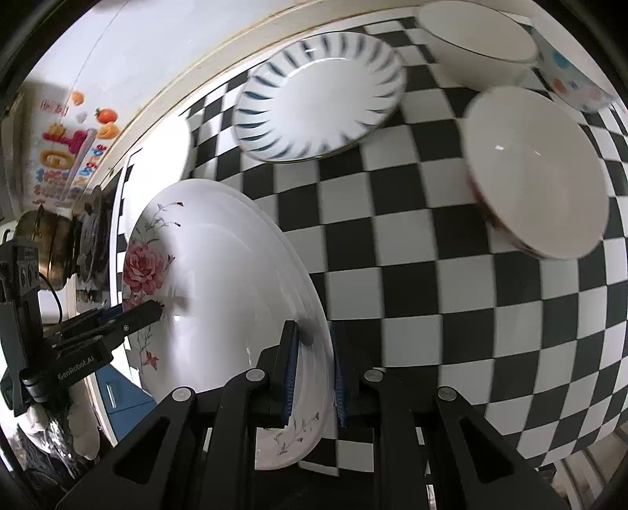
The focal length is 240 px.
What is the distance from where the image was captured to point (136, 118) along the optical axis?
347mm

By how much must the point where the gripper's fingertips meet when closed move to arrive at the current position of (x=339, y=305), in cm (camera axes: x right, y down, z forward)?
(2.0, -0.4, 5.6)

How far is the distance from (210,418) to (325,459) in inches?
7.46

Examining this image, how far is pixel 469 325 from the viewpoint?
0.470ft

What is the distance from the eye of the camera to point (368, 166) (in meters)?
0.18

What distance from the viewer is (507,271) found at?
132 mm

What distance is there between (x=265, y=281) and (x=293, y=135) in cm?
15.2

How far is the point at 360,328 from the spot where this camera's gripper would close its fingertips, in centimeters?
6.1

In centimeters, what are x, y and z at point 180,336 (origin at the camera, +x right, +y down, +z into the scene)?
(-11.4, 6.3, 17.9)

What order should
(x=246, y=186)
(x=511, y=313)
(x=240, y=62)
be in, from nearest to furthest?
(x=511, y=313)
(x=246, y=186)
(x=240, y=62)

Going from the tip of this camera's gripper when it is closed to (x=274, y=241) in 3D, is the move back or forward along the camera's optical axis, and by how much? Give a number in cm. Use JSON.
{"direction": "back", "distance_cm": 2.2}

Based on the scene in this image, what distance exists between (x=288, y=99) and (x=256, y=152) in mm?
83

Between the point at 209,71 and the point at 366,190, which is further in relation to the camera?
the point at 209,71

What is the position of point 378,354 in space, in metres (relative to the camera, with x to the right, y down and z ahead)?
(0.049, 0.069, 0.170)

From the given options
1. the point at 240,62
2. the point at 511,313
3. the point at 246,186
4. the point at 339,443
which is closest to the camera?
the point at 511,313

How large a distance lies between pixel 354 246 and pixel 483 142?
0.399ft

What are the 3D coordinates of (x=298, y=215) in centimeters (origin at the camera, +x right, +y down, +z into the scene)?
(-1.3, -4.1, 20.4)

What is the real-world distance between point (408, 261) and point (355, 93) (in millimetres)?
162

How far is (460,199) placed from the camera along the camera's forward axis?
5.85 inches

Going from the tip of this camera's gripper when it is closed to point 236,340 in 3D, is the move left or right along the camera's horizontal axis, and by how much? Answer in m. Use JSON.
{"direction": "left", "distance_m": 0.053}

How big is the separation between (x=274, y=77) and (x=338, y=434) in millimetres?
376

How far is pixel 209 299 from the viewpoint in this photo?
159 millimetres

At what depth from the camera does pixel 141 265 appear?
166 mm

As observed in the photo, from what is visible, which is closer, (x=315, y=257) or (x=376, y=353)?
(x=376, y=353)

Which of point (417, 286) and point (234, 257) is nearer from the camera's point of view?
point (234, 257)

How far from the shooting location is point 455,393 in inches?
2.42

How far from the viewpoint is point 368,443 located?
16.6cm
